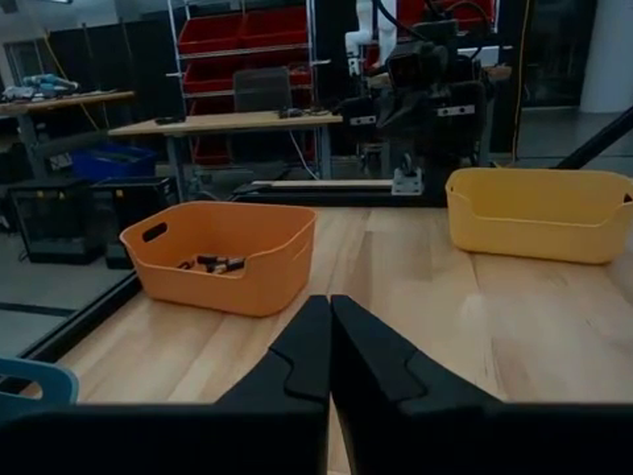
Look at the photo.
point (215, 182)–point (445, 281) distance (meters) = 3.63
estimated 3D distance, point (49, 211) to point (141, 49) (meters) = 2.10
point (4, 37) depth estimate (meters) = 3.99
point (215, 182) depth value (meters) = 3.91
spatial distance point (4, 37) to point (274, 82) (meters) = 2.90
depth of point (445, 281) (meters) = 0.49
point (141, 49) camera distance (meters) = 3.96
